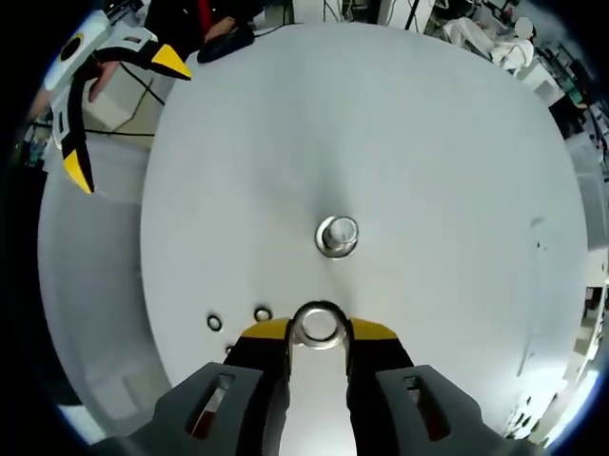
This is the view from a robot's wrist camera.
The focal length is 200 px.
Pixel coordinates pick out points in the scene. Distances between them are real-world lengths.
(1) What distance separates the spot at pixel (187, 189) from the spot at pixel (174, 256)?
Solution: 7.6 centimeters
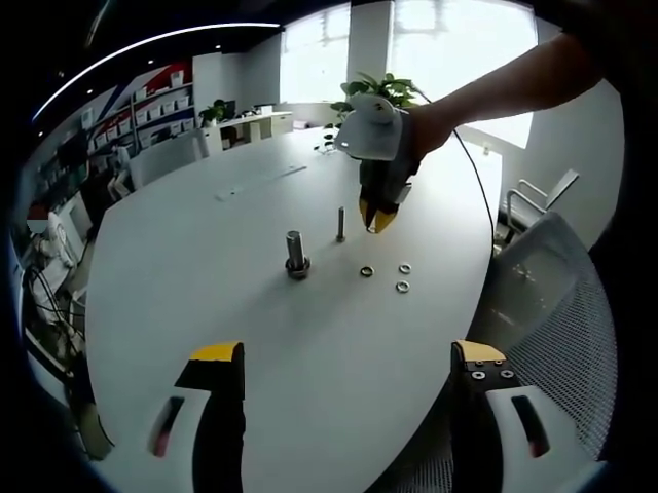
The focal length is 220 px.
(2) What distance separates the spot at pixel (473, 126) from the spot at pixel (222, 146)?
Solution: 305.2 centimeters
